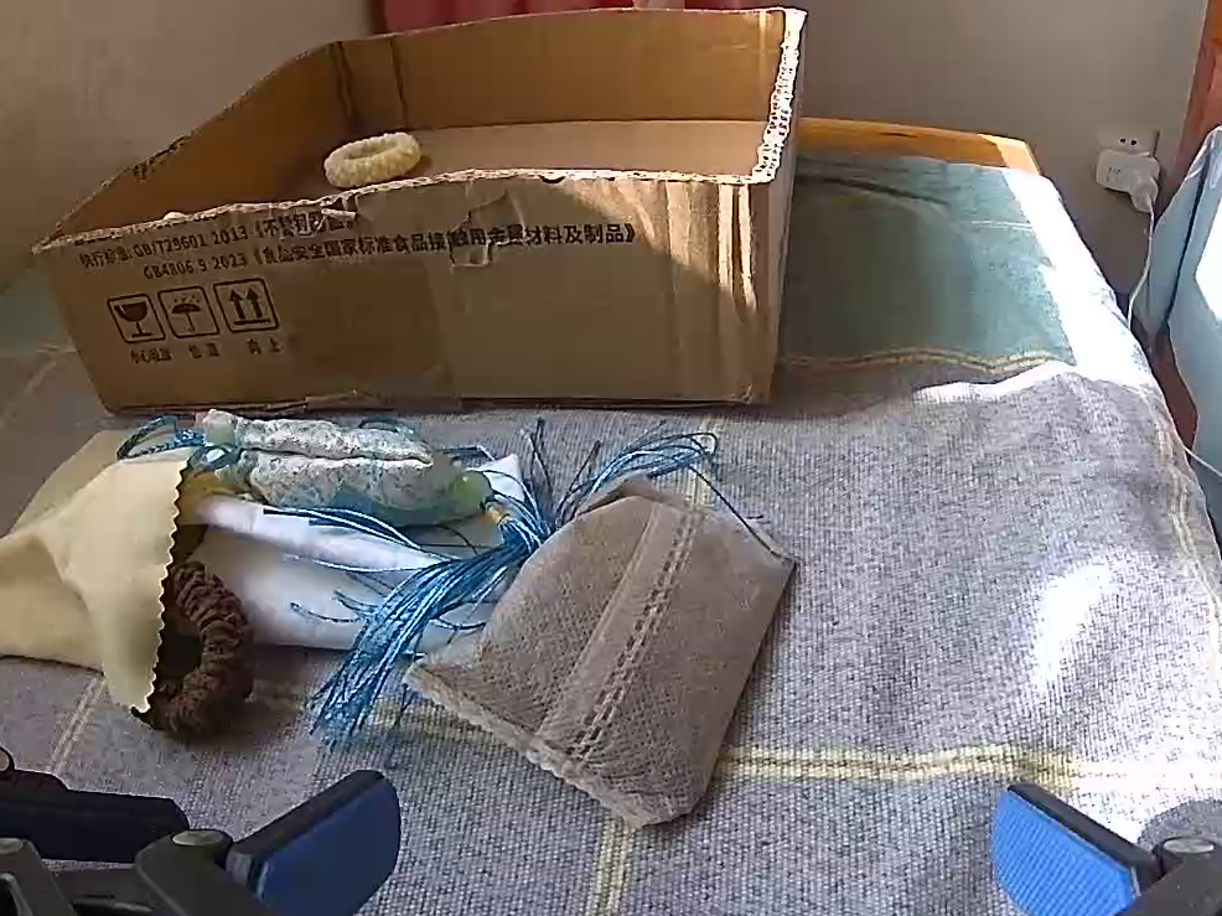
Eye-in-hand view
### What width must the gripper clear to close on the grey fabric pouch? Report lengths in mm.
about 55 mm

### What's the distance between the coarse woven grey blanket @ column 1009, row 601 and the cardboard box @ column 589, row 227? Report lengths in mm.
about 146 mm

